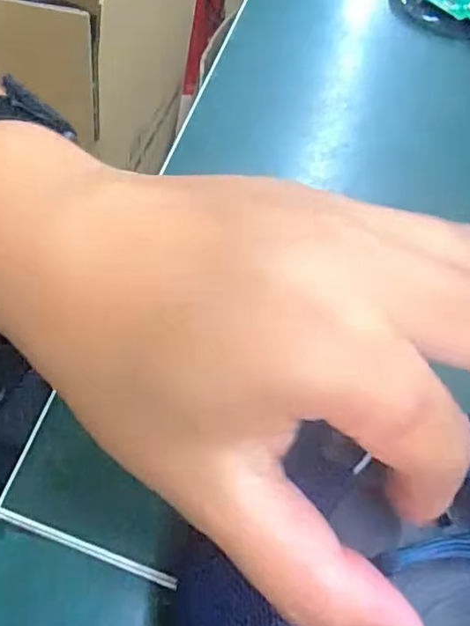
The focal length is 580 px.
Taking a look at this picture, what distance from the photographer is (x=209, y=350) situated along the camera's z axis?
0.432 ft

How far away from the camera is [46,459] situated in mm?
261

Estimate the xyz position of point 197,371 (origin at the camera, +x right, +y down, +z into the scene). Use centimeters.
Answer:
(-0.9, 1.2, 13.2)

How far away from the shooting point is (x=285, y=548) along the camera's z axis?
5.91 inches

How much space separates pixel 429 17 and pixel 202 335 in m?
0.462

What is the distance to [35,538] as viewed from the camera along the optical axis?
0.822 ft

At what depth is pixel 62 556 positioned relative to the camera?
0.250m

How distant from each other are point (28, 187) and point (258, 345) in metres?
0.085

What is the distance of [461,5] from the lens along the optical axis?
18.04 inches

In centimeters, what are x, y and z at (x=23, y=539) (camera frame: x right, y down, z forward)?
(-8.7, 8.9, 25.0)

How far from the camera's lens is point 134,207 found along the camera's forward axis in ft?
0.508

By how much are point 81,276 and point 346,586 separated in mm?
97

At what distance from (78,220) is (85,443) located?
13.9cm

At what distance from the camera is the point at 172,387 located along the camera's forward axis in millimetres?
134

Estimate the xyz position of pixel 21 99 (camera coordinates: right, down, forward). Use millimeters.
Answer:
(-76, -76, 191)

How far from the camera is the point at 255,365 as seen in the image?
129 mm
